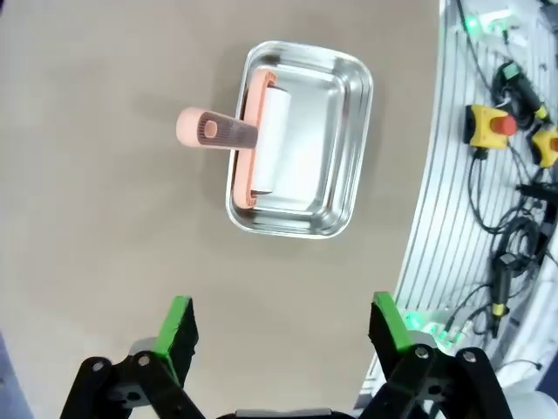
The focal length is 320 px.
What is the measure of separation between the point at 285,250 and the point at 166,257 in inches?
5.53

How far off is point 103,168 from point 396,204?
0.356 meters

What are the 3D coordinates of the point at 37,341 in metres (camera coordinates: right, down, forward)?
(-0.361, 0.191, 0.348)

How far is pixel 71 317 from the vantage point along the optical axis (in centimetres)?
34.8

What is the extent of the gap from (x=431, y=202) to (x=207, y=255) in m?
0.430

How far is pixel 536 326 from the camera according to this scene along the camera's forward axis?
0.676 metres

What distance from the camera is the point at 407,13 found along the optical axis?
0.325 meters

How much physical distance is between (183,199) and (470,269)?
0.622 meters

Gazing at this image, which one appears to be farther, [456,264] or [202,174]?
[456,264]

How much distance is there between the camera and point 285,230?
31.1 centimetres

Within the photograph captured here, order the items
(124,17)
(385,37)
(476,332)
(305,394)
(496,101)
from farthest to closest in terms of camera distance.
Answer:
1. (476,332)
2. (496,101)
3. (305,394)
4. (385,37)
5. (124,17)

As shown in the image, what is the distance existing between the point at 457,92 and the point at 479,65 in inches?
3.94

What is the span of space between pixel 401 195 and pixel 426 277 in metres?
0.303

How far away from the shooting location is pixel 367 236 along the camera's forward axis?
38.8cm

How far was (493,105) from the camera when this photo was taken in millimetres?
529

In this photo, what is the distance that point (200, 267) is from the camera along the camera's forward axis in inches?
14.22

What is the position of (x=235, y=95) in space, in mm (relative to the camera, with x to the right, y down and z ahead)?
(-46, -127, 322)

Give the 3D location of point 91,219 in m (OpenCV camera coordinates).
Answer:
(-0.219, 0.006, 0.325)

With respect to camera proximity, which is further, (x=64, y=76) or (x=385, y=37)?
(x=385, y=37)

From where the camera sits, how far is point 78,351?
0.361 metres

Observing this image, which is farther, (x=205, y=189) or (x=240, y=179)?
(x=205, y=189)

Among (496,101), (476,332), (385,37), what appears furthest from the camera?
(476,332)

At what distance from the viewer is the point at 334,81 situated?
0.330m
